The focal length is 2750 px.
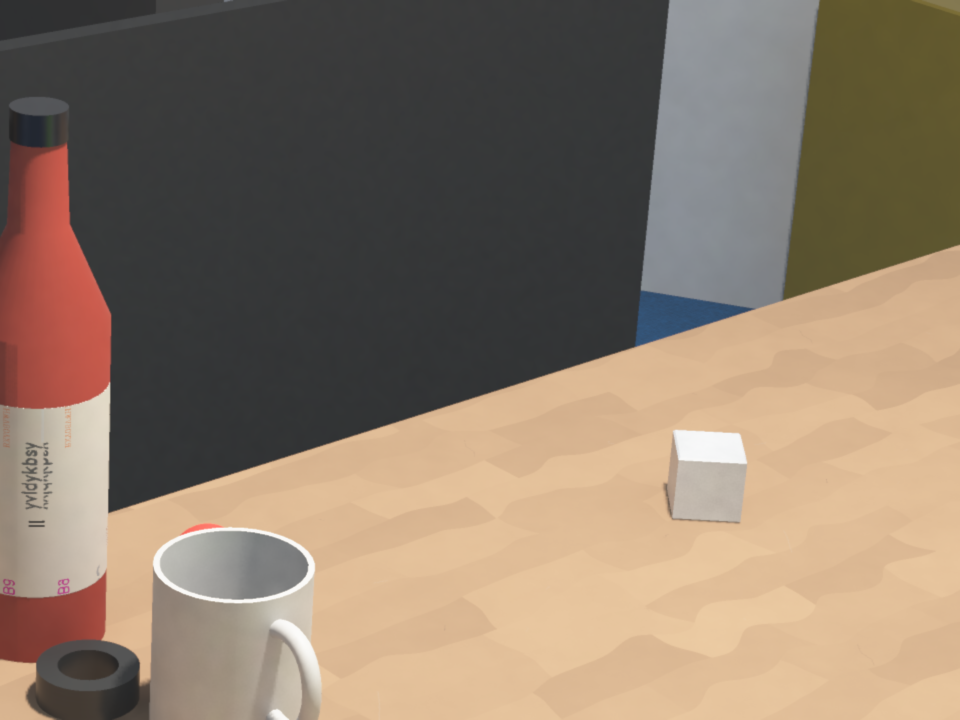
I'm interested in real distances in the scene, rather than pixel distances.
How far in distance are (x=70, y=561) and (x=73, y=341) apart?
0.416ft

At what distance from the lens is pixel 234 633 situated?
1369 millimetres

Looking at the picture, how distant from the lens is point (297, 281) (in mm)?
2182

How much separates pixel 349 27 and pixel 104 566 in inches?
29.28

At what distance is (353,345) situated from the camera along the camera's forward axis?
7.382 ft

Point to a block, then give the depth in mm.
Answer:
[706, 476], 1679 mm

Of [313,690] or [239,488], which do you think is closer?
[313,690]

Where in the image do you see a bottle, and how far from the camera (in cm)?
(50, 402), 141.9 cm

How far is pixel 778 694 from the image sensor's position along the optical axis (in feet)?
4.93

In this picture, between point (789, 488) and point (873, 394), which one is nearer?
point (789, 488)

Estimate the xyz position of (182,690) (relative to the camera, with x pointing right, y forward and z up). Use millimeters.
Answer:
(-150, 1389, -167)

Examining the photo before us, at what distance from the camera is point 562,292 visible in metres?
2.41

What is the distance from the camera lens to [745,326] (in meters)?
1.99

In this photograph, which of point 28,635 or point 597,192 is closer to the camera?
point 28,635

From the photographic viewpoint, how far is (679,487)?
1682 mm

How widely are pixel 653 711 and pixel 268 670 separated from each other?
0.22 meters

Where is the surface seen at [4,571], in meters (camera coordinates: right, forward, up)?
(-0.252, 1.457, -0.112)

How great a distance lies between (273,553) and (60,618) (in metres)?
0.13

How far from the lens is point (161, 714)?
4.613ft
